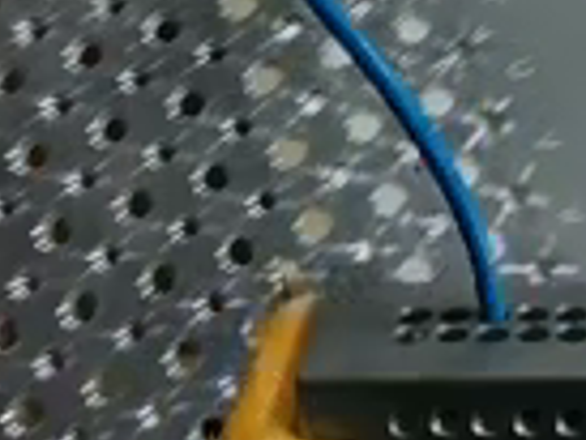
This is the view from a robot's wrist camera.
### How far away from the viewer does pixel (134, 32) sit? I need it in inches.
Pixel (134, 32) is at a depth of 13.2in.

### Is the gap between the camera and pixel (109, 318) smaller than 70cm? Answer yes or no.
yes

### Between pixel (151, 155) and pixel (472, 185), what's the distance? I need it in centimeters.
In the real scene, pixel (151, 155) and pixel (472, 185) are separated by 8.1cm, point to point.

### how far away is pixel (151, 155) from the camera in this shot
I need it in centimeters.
From where the picture was taken, pixel (151, 155) is about 33.4cm away.

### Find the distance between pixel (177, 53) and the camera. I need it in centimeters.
Pixel (177, 53) sits 33.3cm from the camera.

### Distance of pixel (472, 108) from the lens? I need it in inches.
The estimated depth of pixel (472, 108) from the camera is 12.8in.

